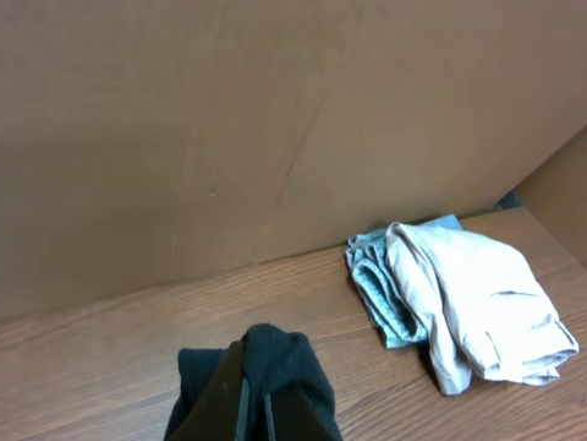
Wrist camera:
How far is pixel 491,281 from me, looking through this camera?
Options: 35.2 cm | 69.0 cm
Answer: 69.0 cm
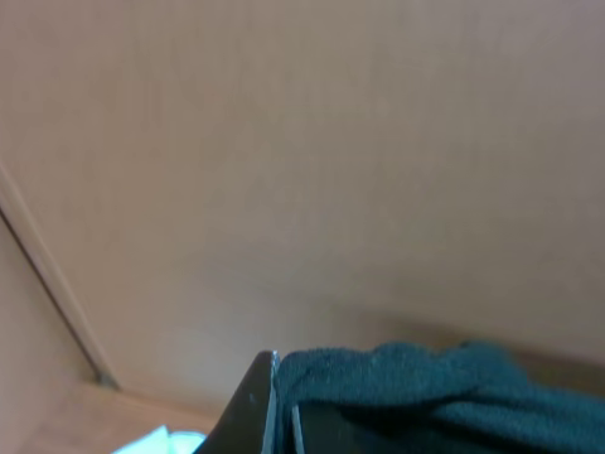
How far is pixel 439,216 from me, looking through this camera?
Options: 66.8 cm | 32.8 cm | 16.1 cm | 7.9 cm
Answer: 32.8 cm
